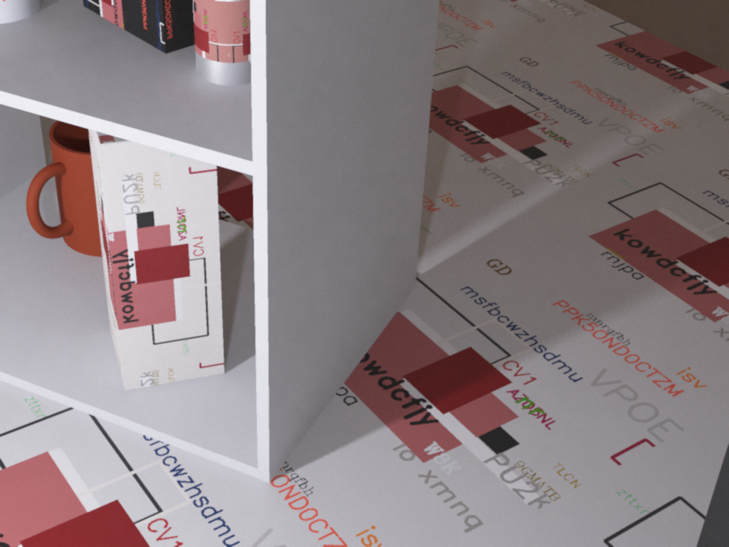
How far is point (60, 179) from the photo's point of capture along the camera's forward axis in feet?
3.020

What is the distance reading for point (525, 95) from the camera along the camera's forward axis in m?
1.242

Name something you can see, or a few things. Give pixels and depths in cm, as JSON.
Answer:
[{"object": "box", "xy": [159, 261], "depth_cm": 76.2}]

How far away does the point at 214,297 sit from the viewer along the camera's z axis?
794 mm

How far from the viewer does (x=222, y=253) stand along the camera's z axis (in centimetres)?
96.1

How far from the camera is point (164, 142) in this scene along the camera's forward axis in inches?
25.38

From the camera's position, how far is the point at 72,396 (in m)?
0.810

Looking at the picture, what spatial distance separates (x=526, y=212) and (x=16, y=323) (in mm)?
459

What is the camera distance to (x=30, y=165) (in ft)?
3.411

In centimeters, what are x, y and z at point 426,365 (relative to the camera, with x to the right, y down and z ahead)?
(4.6, 7.0, 86.7)

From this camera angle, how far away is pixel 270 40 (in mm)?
583

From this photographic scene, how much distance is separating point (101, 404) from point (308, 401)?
147mm

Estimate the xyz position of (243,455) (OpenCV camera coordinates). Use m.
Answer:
(-0.081, 0.122, 0.770)

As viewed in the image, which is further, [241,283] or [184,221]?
[241,283]

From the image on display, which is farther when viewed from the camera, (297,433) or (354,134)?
(297,433)

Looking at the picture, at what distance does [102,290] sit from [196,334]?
141mm

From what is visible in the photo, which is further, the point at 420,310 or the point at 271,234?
the point at 420,310

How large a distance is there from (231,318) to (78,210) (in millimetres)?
158
